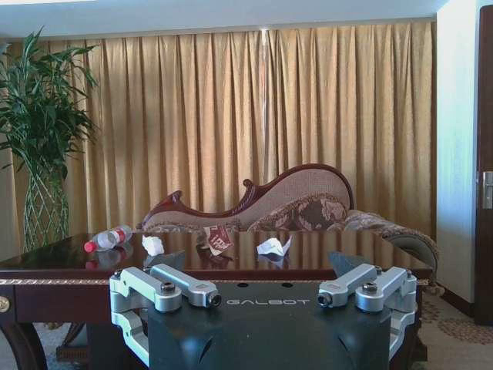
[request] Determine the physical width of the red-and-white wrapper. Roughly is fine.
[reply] 73 mm
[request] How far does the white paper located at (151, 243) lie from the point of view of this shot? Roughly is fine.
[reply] 917 mm
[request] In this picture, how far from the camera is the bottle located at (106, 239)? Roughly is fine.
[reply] 957 mm
